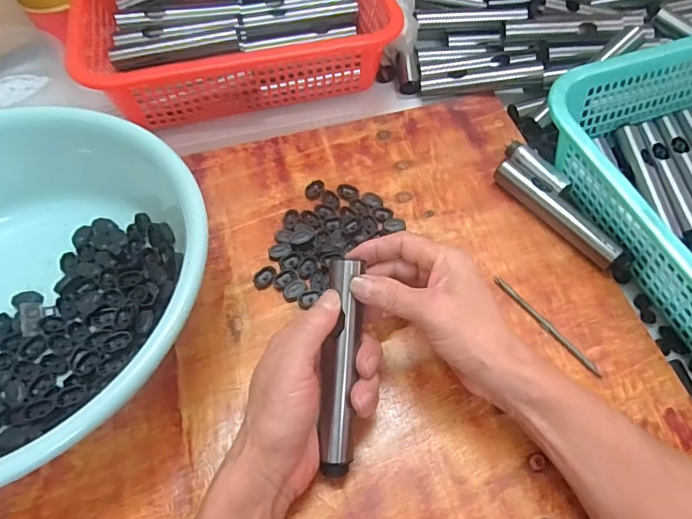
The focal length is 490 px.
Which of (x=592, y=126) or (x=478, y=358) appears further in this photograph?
(x=592, y=126)

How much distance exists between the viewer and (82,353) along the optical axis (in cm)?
40.4

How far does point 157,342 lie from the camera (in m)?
0.32

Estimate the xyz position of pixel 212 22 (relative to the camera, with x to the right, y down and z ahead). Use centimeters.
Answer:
(-15.3, -27.4, 57.7)

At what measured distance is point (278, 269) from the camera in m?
0.45

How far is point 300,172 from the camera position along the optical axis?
20.16 inches

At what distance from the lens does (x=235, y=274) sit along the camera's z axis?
0.45 m

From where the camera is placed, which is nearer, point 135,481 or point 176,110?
point 135,481

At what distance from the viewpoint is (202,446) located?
372 mm

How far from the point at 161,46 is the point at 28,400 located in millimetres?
388

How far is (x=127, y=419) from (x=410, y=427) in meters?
0.22

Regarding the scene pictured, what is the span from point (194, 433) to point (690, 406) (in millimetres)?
386

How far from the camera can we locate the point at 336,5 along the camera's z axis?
60.0cm

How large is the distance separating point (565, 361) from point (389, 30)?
37.3cm

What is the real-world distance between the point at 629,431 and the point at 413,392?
0.15m

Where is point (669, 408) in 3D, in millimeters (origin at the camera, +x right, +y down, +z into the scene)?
(256, 118, 372)

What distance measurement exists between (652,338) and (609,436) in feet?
0.49

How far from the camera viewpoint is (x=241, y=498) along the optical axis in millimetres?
297

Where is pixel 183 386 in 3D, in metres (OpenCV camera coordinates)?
(-0.127, 0.100, 0.400)

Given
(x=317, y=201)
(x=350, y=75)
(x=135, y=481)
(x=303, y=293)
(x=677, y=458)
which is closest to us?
(x=677, y=458)

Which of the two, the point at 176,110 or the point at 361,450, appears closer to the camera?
the point at 361,450

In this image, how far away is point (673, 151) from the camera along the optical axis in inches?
19.44

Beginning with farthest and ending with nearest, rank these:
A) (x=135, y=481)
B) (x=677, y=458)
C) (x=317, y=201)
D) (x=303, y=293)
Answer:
(x=317, y=201) → (x=303, y=293) → (x=135, y=481) → (x=677, y=458)
